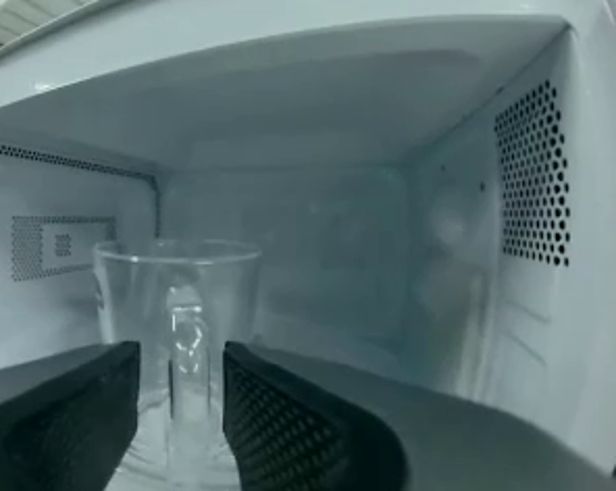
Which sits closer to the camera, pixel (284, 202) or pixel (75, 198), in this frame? Pixel (75, 198)
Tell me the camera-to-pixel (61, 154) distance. Around 0.184m
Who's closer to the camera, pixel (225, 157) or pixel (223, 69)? Pixel (223, 69)
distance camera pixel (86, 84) Around 0.084m
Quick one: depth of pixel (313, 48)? Around 0.081m
